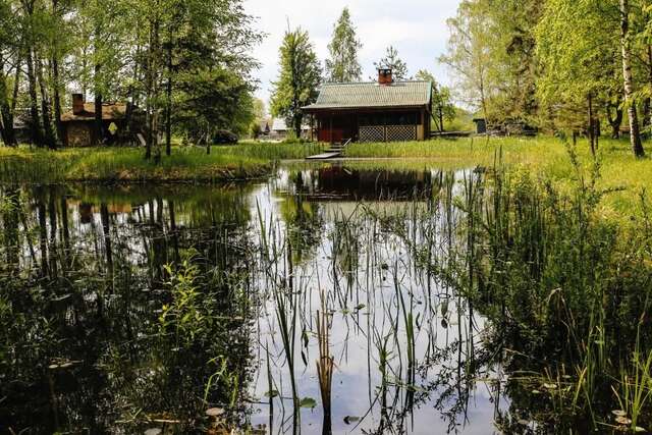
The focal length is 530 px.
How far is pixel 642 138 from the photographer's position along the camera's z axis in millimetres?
23656

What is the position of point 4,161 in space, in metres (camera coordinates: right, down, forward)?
(-12.29, -2.14, 20.27)

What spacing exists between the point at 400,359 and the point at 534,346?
966 millimetres

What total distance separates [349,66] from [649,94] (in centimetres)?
5106

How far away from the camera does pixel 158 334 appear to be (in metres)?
4.04

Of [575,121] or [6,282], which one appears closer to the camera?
[6,282]

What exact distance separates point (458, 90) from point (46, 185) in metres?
33.4

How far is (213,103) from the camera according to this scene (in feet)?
87.0

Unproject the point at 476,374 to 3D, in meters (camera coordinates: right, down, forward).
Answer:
(1.07, 1.12, 3.77)

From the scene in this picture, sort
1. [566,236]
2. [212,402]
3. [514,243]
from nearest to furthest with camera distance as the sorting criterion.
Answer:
[212,402]
[566,236]
[514,243]

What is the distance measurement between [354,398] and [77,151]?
77.6 feet

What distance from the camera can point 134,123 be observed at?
3722 cm

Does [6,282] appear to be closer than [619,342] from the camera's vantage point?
No

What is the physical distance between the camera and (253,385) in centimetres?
367

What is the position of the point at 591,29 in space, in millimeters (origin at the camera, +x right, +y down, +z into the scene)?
(7473, -5307, 14930)

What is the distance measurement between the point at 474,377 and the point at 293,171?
19.2m

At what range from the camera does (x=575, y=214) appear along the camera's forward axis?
523 cm

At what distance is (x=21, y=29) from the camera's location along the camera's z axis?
75.4 ft

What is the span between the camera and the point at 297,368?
3992mm

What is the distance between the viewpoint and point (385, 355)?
344 centimetres

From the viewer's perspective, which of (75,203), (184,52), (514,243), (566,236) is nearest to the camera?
(566,236)

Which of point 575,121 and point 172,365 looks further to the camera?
point 575,121

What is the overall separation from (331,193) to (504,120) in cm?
2783
